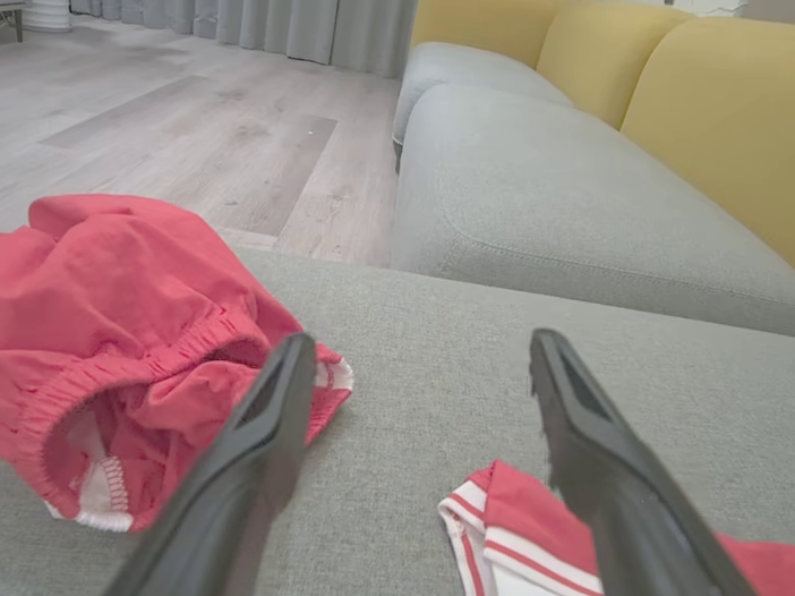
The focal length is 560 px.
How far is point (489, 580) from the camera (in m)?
0.217
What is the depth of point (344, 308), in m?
0.388
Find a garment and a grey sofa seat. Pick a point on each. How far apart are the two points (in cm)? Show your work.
Garment: pixel (114, 329), depth ≈ 22.3 cm
Grey sofa seat: pixel (541, 210), depth ≈ 72.5 cm
Difference across the image ≈ 31.3 cm
Depth difference = 72.5 − 22.3 = 50.2 cm
Straight-line distance = √(difference across the image² + depth difference²) = √(31.3² + 50.2²) = 59.2 cm
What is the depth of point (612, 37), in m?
1.747
